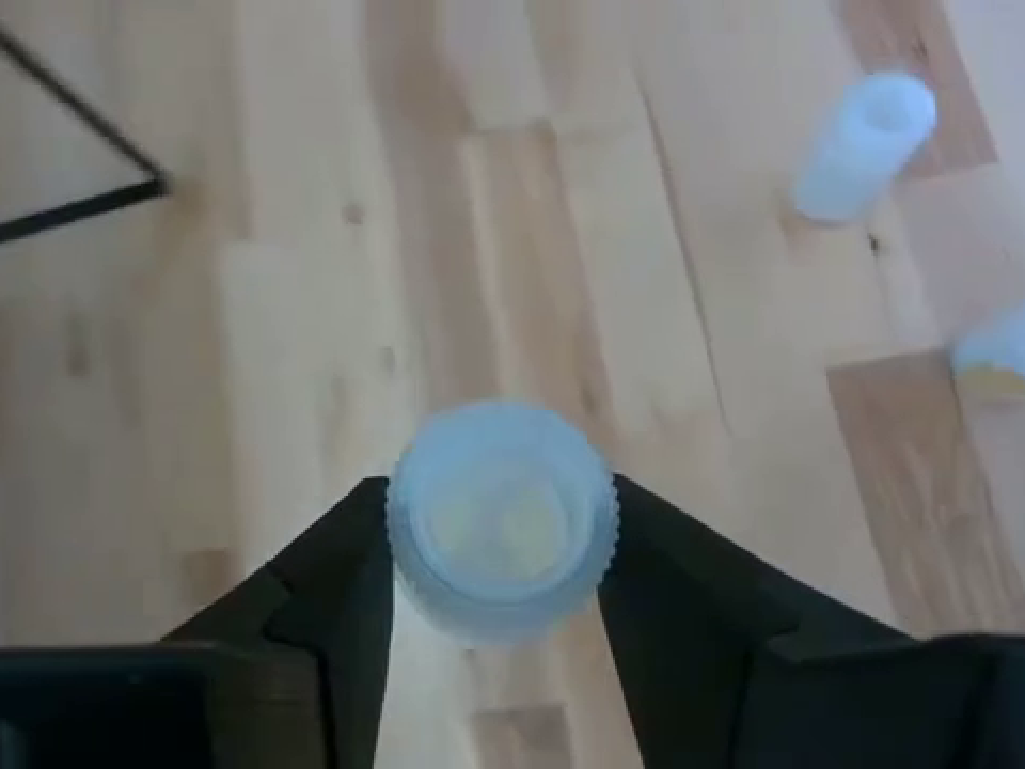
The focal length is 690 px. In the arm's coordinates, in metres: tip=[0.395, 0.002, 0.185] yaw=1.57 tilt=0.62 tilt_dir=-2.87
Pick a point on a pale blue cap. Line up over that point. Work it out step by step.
Pale blue cap: pixel (502, 524)
Spot straight below the gripper: (487, 514)
Gap right in the picture ≈ 0.004 m
Gap up in the picture ≈ -0.003 m
Picture right, in the arm's axes = (cos(yaw), sin(yaw)) = (cos(1.57), sin(1.57)) = (0.001, 1.000)
Picture up, in the arm's axes = (-sin(yaw), cos(yaw)) = (-1.000, 0.001)
Move = gap right * picture right + gap up * picture up = 0.004 * (0.001, 1.000) + (-0.003) * (-1.000, 0.001) = (0.003, 0.004) m
New position = tip + move = (0.395, 0.002) + (0.003, 0.004) = (0.398, 0.006) m
Distance to move = sqrt(0.003^2 + 0.004^2) = 0.005 m
Lined up to begin with (within 0.02 m)? 0.005 < 0.02, so yes
